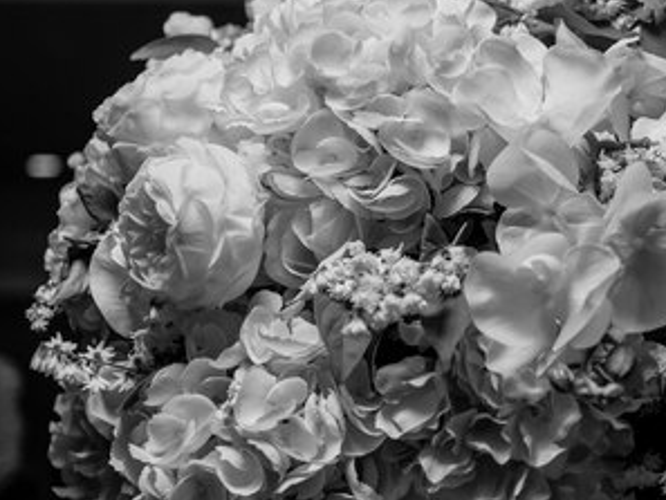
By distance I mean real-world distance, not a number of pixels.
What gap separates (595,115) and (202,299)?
0.80 feet

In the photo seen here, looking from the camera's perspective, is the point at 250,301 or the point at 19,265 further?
the point at 19,265

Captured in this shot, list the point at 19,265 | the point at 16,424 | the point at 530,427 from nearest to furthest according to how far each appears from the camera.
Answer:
the point at 530,427 < the point at 16,424 < the point at 19,265

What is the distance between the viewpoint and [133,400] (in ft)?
3.48

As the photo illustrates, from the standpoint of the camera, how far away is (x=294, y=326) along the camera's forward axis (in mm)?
986

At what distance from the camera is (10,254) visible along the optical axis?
8.00 metres

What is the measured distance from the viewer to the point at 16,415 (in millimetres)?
3912

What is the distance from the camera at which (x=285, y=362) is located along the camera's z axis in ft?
3.22

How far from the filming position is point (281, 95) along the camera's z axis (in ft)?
3.39

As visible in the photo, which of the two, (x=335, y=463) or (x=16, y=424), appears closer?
(x=335, y=463)

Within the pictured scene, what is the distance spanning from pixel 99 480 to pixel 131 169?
0.20 metres

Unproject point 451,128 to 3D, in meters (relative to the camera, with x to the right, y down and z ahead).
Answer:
(0.07, -0.07, 0.98)

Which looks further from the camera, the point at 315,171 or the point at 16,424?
the point at 16,424

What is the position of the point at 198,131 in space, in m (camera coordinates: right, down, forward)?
(-0.08, -0.07, 1.08)

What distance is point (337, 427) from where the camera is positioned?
3.17 feet

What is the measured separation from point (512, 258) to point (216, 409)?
0.66ft

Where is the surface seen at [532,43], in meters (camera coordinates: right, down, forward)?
(0.11, -0.12, 1.00)

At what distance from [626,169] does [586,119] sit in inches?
1.9

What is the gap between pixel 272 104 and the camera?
1032mm

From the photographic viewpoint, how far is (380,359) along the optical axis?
3.24ft

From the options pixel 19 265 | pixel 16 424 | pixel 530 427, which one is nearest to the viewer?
pixel 530 427

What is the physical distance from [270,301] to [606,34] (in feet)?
0.86
